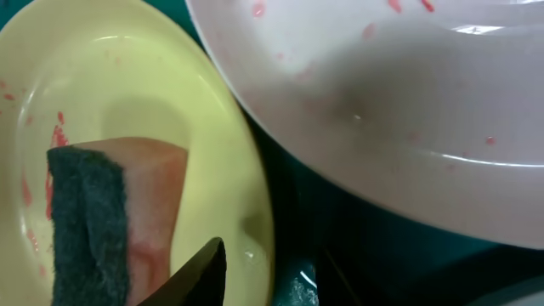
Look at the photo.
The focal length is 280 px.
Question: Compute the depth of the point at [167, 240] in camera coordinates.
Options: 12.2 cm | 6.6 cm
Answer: 12.2 cm

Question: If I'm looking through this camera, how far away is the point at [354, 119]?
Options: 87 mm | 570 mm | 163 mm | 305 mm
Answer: 87 mm

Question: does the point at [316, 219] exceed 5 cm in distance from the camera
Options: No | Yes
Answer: Yes

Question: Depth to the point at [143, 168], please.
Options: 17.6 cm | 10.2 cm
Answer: 10.2 cm

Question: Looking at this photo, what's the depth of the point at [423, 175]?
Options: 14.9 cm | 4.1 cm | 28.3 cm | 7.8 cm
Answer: 7.8 cm

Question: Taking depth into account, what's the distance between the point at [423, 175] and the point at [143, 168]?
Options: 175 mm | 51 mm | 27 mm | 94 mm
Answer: 94 mm

